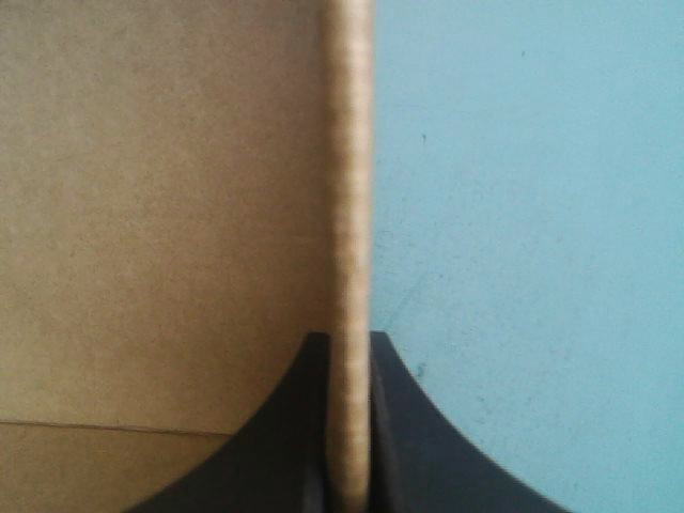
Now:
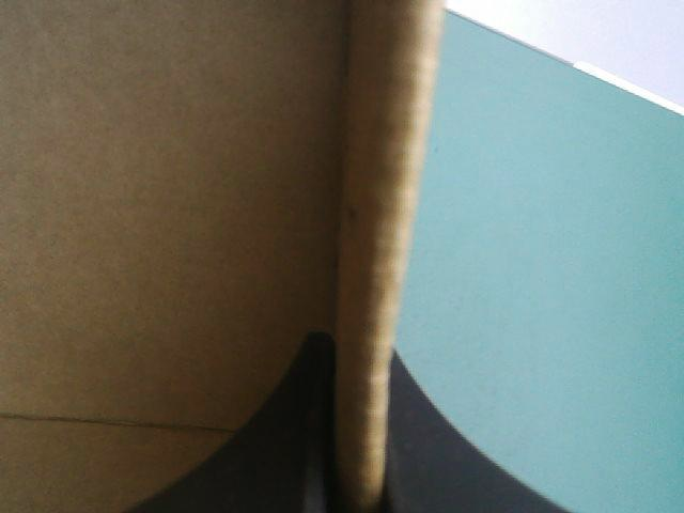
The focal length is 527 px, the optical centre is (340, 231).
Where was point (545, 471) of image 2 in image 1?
[632, 455]
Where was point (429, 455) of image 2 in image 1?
on the gripper
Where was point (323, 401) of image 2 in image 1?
on the gripper
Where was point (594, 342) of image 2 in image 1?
out of view
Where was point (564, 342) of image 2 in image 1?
[675, 300]
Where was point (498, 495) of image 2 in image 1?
on the gripper
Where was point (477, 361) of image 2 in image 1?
[548, 316]
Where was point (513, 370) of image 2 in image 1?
[598, 330]
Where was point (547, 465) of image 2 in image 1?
[636, 448]
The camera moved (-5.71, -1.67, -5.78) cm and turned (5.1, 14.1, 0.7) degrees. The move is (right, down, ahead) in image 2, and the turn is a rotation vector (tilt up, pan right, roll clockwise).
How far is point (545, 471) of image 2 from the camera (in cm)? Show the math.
Match in image 1: (632, 455)
Lens distortion: small
Without the rotation = (632, 455) rotated by (-5.1, -14.1, -0.7) degrees = (491, 485)
Disparity in x = 491 - 545 = -54 px
Pixels from centre = 491 - 340 = 151 px
Depth = (focal length · move right - pixels from centre · move ahead) / disparity = (527 · (-5.71) - 151 · (-5.78)) / (-54) = (-3009.17 - (-872.78)) / (-54) = -2136.39 / (-54) = 39.6 cm
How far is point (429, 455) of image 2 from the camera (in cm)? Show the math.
Match in image 1: it moves with the camera, so can't triangulate
Estimated depth ≈ 7.3 cm
